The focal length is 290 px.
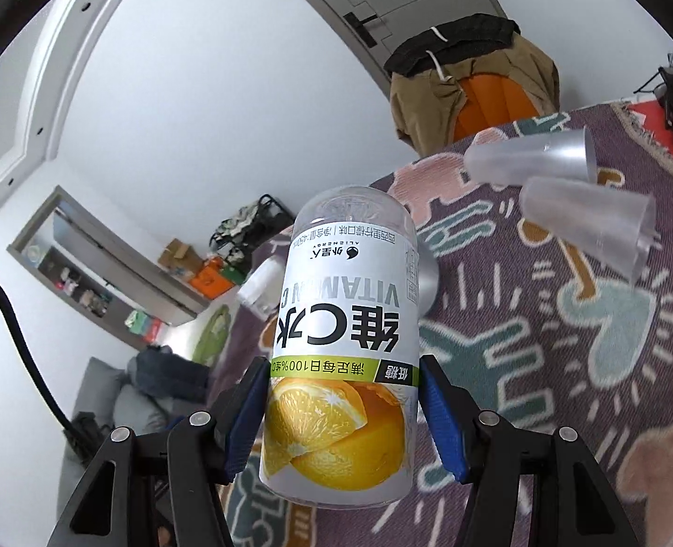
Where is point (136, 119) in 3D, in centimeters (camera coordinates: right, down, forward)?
(-141.4, -111.0, 146.5)

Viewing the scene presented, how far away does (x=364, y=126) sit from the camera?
1.558 m

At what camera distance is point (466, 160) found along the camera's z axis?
357mm

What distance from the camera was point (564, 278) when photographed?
0.741ft

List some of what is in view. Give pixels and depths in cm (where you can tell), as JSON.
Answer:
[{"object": "cup", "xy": [425, 281]}, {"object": "woven cloth", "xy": [571, 386], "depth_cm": 16.9}]

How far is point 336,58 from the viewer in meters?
1.247

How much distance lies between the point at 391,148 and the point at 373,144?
11.2 cm

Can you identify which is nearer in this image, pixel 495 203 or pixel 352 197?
pixel 352 197

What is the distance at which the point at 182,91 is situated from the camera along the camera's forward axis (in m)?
1.368

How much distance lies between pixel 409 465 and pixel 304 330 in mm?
64

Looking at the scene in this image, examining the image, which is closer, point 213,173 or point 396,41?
point 396,41

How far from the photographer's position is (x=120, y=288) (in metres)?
2.618

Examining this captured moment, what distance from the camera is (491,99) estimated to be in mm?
740

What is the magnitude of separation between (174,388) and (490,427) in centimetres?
167.0

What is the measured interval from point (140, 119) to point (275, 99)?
1.014m

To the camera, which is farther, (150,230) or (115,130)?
(150,230)

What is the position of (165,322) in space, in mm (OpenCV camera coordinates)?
(-2116, 582, 3102)

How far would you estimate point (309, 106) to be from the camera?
148.5 cm
